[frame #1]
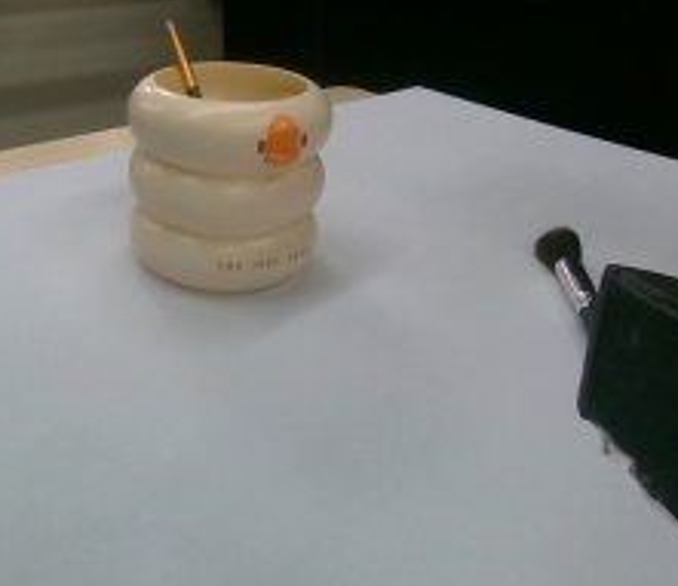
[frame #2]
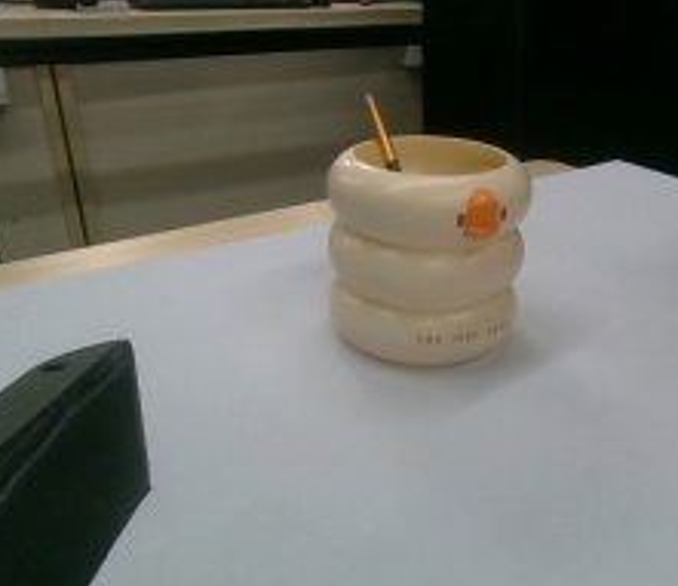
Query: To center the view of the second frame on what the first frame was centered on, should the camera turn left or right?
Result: right
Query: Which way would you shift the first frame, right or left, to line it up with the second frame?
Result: right
